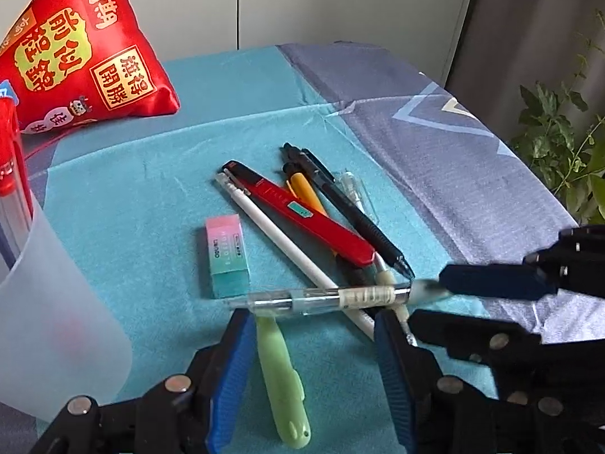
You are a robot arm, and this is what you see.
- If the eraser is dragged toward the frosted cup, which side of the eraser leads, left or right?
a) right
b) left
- b
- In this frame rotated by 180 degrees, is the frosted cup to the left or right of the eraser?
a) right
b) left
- a
